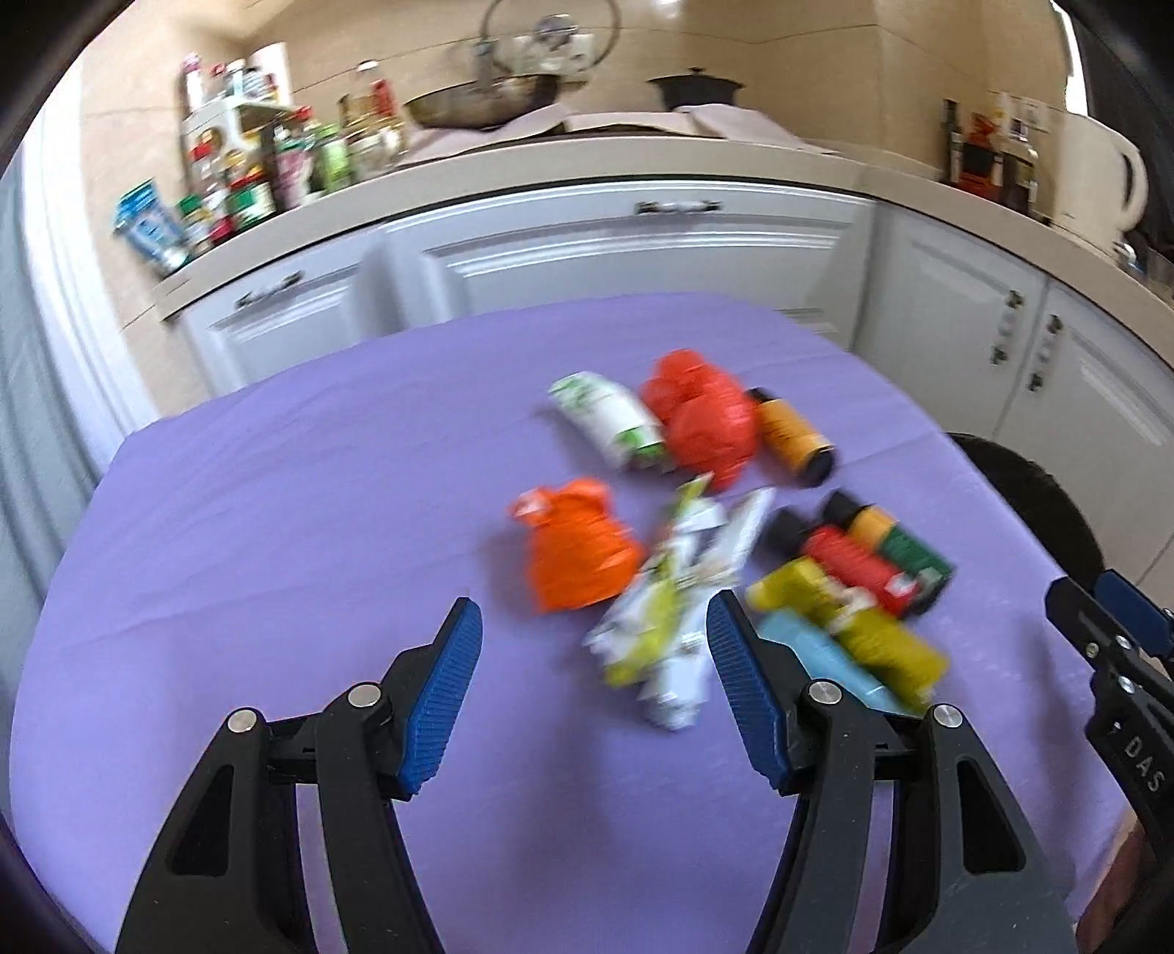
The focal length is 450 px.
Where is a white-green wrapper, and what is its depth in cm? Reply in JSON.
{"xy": [672, 624], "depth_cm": 14.4}
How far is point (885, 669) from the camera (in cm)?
11.7
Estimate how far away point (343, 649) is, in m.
0.160
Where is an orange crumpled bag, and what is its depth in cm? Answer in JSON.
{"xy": [577, 547], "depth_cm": 15.1}
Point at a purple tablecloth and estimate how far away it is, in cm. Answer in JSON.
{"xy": [257, 529], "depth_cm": 21.5}
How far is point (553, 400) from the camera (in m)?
0.282
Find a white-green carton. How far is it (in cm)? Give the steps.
Location: (610, 419)
Endpoints: (592, 446), (640, 400)
Size in the image = sqrt((640 - 592)^2 + (446 - 400)^2) = 66 px
Physical size: about 3.5 cm
Distance from the camera = focal length * physical size / size in the image = 450 * 3.5 / 66 = 23.9 cm
